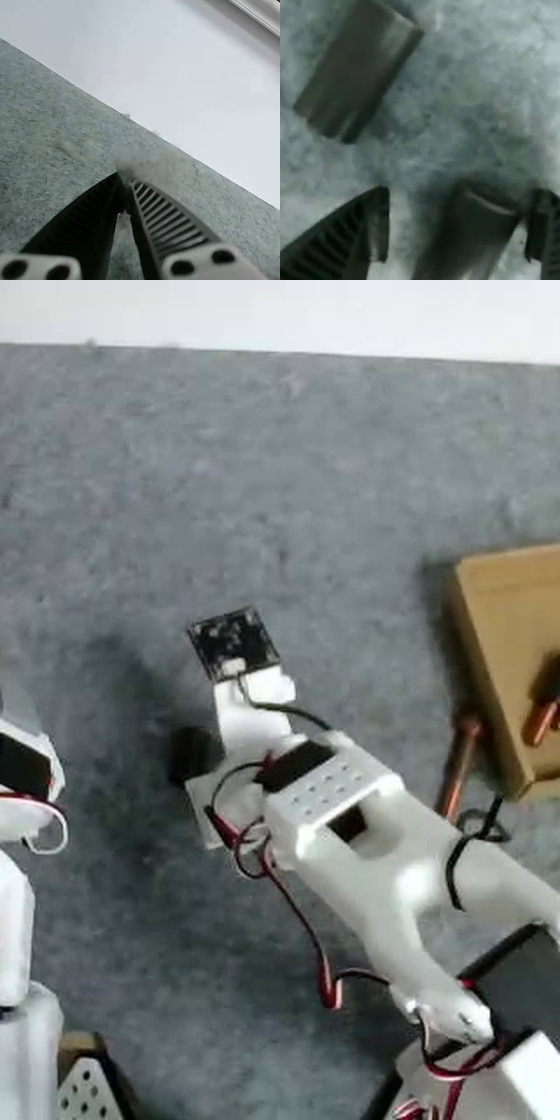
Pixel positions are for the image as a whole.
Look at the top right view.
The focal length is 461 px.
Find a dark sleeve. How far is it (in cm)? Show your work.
Position in the image: (461, 254)
Edge pixels: (430, 242), (490, 273)
Size in the image = √((490 - 430)² + (273 - 242)²) = 68 px
True size ≈ 1.6 cm
Depth = focal length · true size / size in the image = 461 · 1.6 / 68 = 10.8 cm
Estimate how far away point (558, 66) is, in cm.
11.1
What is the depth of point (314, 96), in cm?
10.6
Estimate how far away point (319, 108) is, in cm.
10.6
